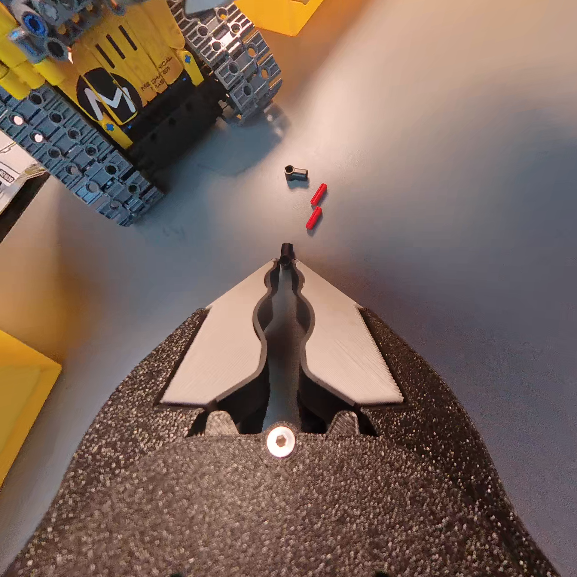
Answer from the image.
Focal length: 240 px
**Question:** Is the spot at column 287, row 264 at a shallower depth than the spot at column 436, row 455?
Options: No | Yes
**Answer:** No

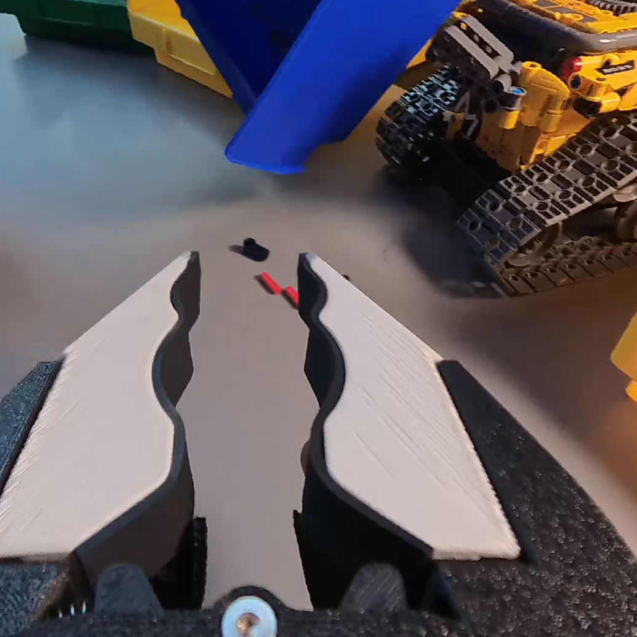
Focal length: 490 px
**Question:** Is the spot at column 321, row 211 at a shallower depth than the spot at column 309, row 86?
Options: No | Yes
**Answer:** No

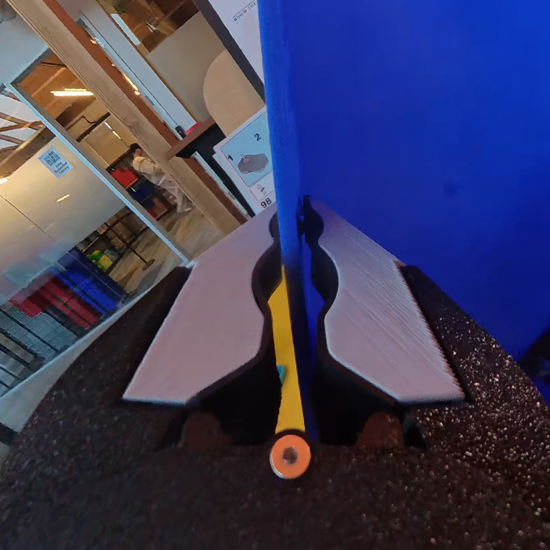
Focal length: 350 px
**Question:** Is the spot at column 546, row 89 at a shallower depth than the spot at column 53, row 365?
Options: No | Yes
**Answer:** Yes

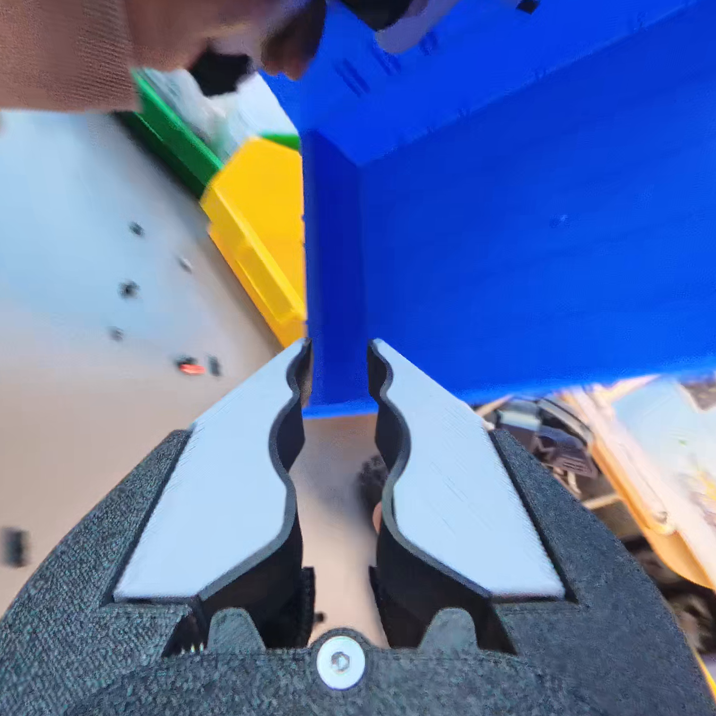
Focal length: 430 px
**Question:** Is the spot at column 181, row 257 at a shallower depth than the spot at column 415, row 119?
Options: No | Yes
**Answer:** No

